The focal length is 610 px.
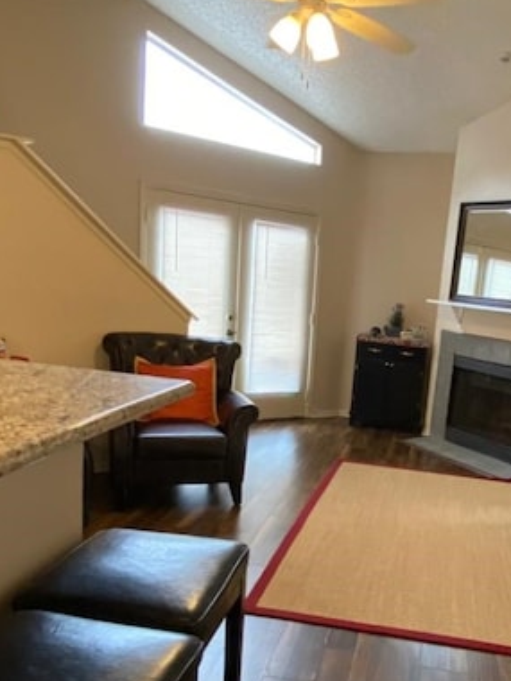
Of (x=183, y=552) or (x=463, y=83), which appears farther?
(x=463, y=83)

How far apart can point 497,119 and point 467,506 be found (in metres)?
3.49

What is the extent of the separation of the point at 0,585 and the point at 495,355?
467cm

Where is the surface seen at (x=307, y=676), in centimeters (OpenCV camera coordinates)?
(20, 124, 210)

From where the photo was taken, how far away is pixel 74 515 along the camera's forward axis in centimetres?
152

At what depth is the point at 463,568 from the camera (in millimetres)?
2914

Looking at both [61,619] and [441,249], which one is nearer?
[61,619]

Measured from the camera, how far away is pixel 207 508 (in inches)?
148

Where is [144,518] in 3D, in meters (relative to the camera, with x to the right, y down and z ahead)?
(-0.59, 1.04, 3.55)

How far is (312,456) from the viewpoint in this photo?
501 cm

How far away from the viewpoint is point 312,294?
6387 mm

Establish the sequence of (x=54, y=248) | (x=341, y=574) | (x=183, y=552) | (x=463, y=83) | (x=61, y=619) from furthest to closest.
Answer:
(x=463, y=83) → (x=54, y=248) → (x=341, y=574) → (x=183, y=552) → (x=61, y=619)

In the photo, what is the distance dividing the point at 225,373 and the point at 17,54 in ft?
7.84

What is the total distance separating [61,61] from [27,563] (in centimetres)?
413

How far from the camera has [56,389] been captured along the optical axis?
1.26m

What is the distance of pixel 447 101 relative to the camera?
5220 mm

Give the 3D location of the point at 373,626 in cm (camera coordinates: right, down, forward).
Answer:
(51, 122, 240)

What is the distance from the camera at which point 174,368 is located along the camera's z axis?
167 inches

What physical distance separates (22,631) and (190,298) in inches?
183

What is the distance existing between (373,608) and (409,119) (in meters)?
4.64

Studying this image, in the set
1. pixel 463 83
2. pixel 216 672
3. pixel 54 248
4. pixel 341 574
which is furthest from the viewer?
pixel 463 83

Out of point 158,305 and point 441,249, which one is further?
point 441,249

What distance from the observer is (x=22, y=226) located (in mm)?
3921
